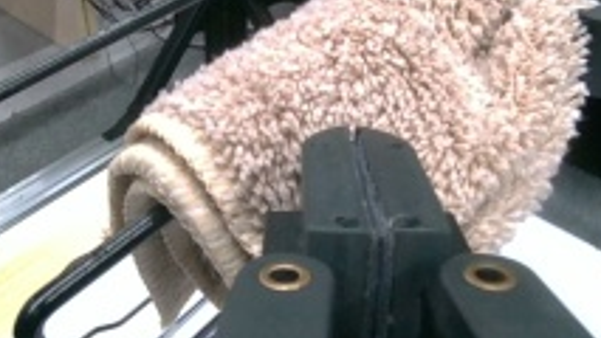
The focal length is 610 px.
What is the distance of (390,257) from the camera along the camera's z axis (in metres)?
0.077

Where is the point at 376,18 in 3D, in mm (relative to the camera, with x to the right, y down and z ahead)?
(17, -34, 135)

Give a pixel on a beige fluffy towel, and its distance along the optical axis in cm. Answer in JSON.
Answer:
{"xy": [396, 71], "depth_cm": 13.2}

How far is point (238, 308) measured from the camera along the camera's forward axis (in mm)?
63

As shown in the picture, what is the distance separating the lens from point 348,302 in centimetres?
7.8

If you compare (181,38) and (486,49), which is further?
(181,38)

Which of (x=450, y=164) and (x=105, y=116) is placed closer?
(x=450, y=164)

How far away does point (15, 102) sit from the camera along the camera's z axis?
1.479 m

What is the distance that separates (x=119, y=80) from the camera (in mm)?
1571

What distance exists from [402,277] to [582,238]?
1.373 m

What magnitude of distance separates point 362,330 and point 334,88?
0.061 meters

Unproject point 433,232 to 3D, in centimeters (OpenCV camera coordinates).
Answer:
(1.6, 0.8, 7.7)

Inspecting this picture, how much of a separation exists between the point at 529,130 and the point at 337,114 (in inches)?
1.80

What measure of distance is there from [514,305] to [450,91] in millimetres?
78

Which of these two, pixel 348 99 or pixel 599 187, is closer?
pixel 348 99

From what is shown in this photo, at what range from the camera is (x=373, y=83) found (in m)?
0.130

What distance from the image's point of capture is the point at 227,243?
118 millimetres

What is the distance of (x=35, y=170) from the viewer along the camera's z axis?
1.313 metres
